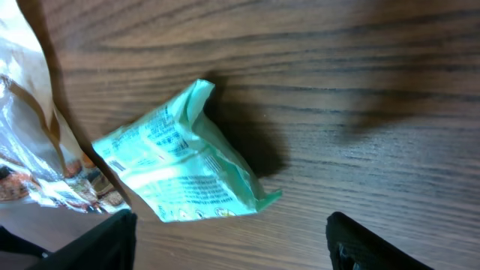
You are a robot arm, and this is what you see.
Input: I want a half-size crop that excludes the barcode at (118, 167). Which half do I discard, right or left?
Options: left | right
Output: left
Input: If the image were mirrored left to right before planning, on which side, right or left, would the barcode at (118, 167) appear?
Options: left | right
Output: right
